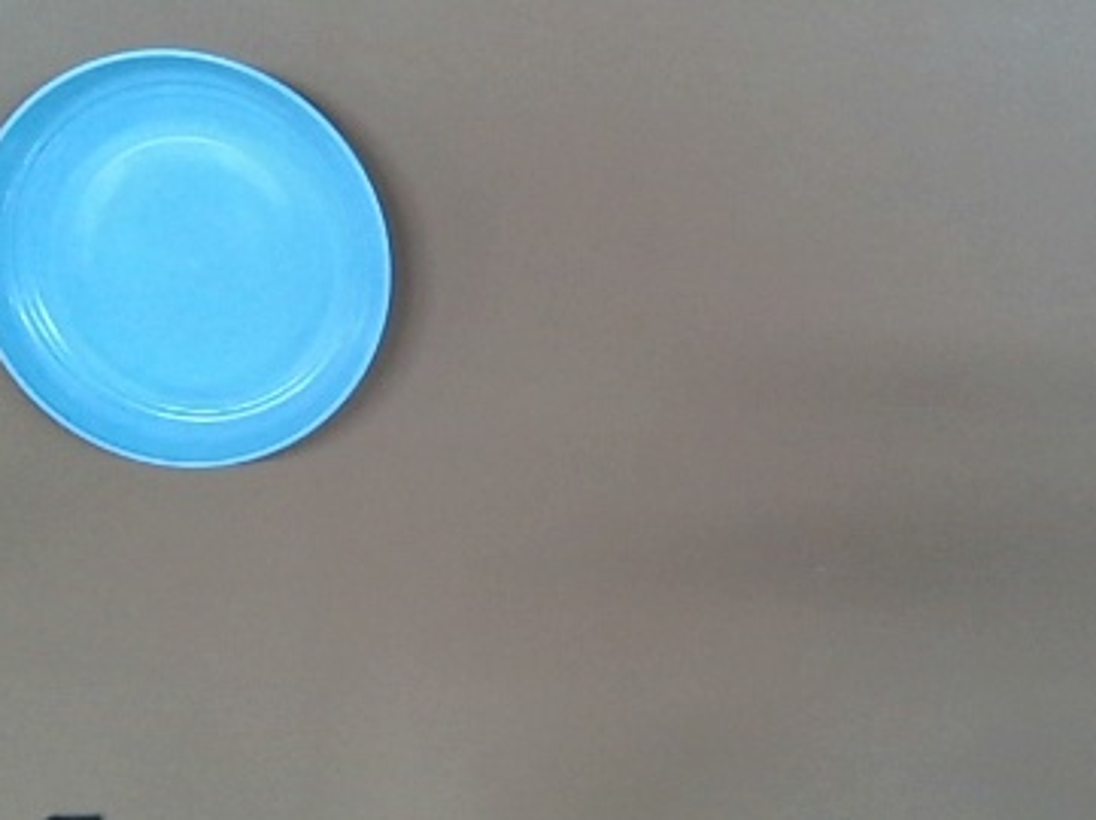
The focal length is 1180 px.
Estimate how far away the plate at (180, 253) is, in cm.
56.2
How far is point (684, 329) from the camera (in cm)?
59.2
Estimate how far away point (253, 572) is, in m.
0.620
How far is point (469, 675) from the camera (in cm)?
64.3
